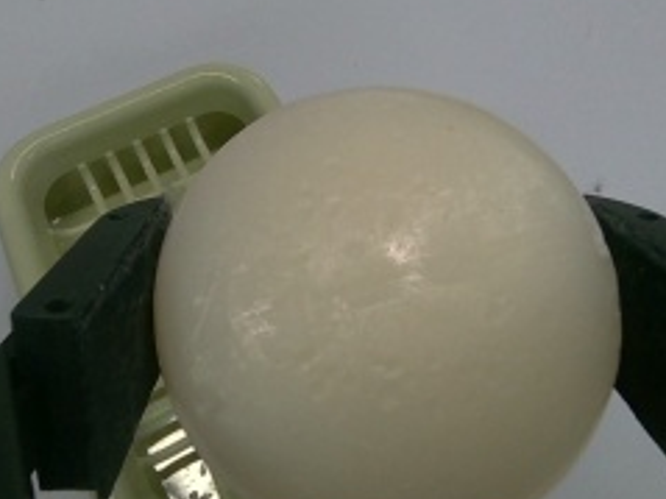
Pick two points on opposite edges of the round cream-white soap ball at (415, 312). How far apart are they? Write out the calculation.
True size ≈ 6.1 cm
Endpoints: (157, 312), (617, 312)
Size in the image = 617 - 157 = 460 px
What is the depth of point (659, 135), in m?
0.212
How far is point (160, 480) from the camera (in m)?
0.145
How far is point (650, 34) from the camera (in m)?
0.232
